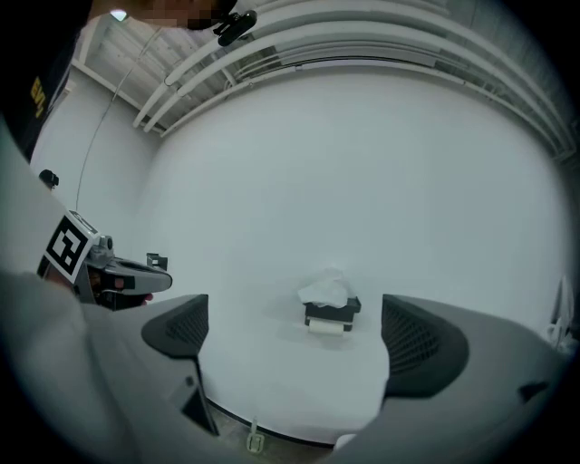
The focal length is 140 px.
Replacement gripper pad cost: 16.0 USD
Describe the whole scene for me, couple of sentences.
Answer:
Two gripper fingers with dark textured pads frame a plain white area, where a dark box-like item has crumpled white material on top. On the left there's another gripper-like device with a black-and-white square marker, and someone in dark clothing is partly visible at the upper left. White pipes or beams run along the ceiling at the top.
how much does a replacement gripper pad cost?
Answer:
A replacement gripper pad costs 16.0 USD.
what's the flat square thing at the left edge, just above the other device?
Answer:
It's a black-and-white fiducial marker.
Determine whether the crumpled paper @ <325, 293> is positioned farther from the camera than the spot at <263, 109>. (yes/no)
Answer:
no
Compute the depth of the holder @ <331, 312> in camera coordinates.
Answer:
36 centimeters
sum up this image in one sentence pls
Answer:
A fisheye view between two grey and black gripper jaws shows a white surface with a small dark box and something white and crumpled on it.
